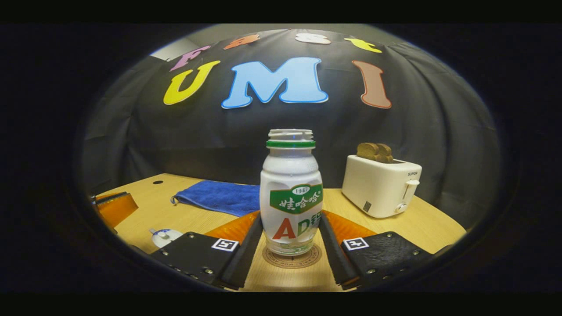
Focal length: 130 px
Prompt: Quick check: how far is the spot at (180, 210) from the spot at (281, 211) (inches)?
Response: 12.9 inches

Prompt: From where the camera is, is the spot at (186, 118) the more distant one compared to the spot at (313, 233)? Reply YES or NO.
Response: YES

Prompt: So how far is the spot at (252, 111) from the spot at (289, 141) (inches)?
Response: 14.4 inches

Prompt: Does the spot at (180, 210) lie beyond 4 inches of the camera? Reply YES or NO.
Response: YES

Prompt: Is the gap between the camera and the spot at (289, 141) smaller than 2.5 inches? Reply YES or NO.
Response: NO

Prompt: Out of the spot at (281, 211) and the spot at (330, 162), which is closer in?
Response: the spot at (281, 211)

